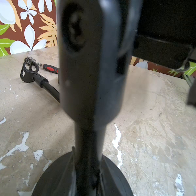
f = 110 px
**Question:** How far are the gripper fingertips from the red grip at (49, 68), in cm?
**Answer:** It's 34cm.

